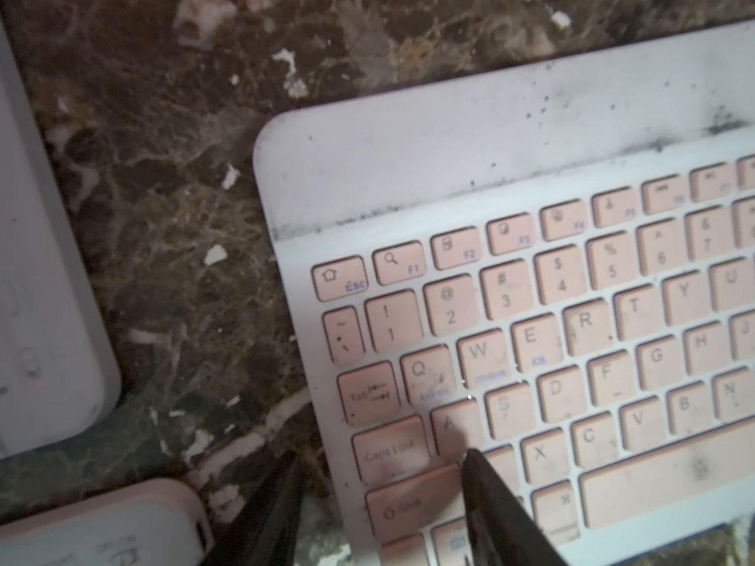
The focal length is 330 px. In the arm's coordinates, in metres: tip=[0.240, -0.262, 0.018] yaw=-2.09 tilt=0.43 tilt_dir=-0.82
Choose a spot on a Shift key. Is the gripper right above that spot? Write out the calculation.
Shift key: at (423, 500)
Spot straight below the gripper: (380, 468)
Gap right in the picture ≈ 0.012 m
Gap up in the picture ≈ -0.009 m
Picture right, in the arm's axes = (cos(yaw), sin(yaw)) = (cos(-2.09), sin(-2.09)) = (-0.496, -0.868)
Picture up, in the arm's axes = (-sin(yaw), cos(yaw)) = (0.868, -0.496)
Move = gap right · picture right + gap up · picture up = 0.012 · (-0.496, -0.868) + (-0.009) · (0.868, -0.496) = (-0.014, -0.006) m
New position = tip + move = (0.240, -0.262) + (-0.014, -0.006) = (0.226, -0.268) m
Distance to move = √((-0.014)² + (-0.006)²) = 0.015 m
Lined up (within 0.02 m)? 0.015 < 0.02, so yes
